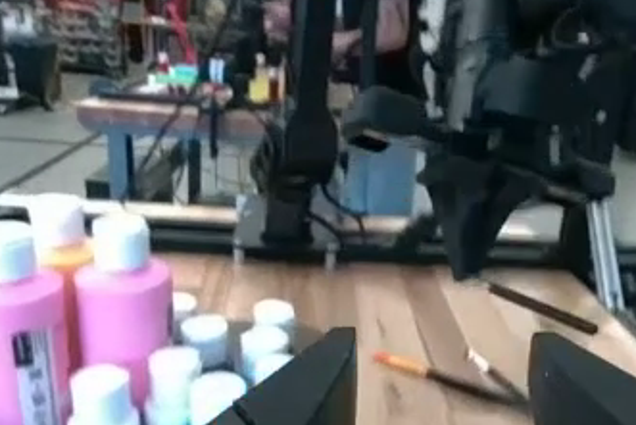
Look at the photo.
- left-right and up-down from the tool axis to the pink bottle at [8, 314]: Left by 19.3 cm / down by 6.9 cm.
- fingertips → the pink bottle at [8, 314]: 26.7 cm.
